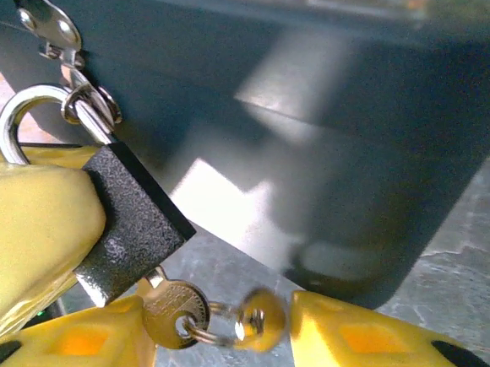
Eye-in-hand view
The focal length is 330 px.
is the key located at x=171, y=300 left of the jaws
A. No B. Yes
B
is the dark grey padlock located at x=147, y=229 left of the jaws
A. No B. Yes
B
